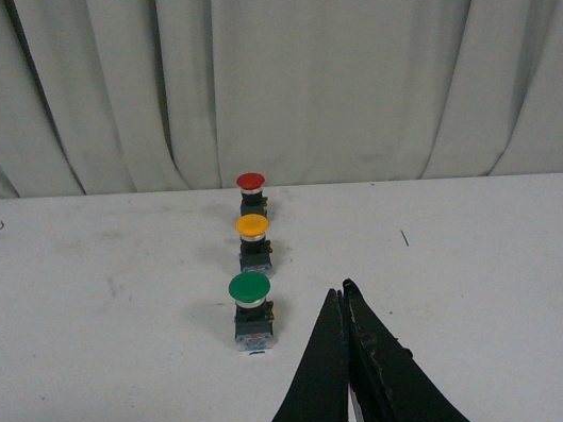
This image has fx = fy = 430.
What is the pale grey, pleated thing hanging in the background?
a curtain

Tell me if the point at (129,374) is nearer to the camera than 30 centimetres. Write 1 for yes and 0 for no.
0

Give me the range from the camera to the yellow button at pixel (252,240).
roughly 47.5 centimetres

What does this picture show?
Three push buttons with red, yellow and green caps stand in a row on a white surface in front of a pale grey curtain, with a black gripper at the bottom edge.

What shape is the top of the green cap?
round

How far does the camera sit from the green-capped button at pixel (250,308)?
roughly 38.5 centimetres

